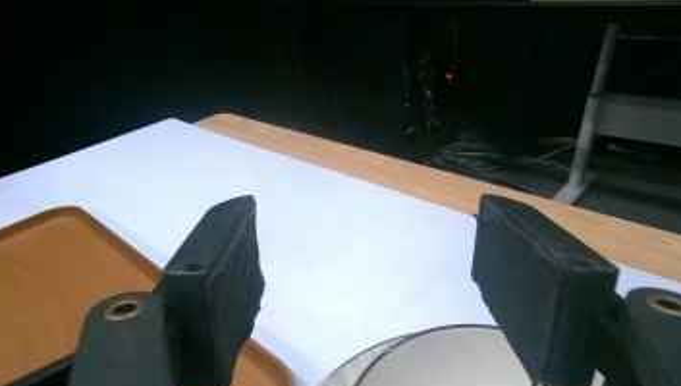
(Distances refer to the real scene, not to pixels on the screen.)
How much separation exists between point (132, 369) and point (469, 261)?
1.032ft

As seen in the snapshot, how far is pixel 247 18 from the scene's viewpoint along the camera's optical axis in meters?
1.399

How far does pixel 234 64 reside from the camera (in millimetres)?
1374

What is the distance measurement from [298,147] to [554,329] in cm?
55.3

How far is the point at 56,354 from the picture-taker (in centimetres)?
28.1

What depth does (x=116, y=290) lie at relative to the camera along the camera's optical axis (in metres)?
0.335

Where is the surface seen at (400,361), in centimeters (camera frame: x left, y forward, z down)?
(-2.6, 17.9, 7.3)

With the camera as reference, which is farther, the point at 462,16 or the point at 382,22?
the point at 382,22

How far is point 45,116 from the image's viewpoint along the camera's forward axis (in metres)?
0.895

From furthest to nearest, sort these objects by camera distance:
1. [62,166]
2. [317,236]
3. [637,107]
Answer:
1. [637,107]
2. [62,166]
3. [317,236]

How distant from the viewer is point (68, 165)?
1.898ft

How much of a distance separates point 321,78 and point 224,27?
435 mm

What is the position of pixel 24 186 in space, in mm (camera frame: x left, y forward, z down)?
(410, 528, -9)

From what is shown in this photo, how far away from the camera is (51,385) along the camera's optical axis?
59 mm

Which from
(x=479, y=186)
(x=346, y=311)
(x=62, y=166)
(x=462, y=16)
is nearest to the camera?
(x=346, y=311)

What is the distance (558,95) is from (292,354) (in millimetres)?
1775

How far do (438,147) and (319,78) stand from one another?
0.731m

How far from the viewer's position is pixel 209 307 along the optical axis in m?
0.068

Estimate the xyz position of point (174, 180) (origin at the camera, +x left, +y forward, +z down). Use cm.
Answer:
(20.4, 50.9, -1.5)

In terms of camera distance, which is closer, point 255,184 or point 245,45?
point 255,184

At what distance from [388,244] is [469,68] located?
5.842ft

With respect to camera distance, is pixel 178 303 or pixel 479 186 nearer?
pixel 178 303

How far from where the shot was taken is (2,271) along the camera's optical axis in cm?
37.0
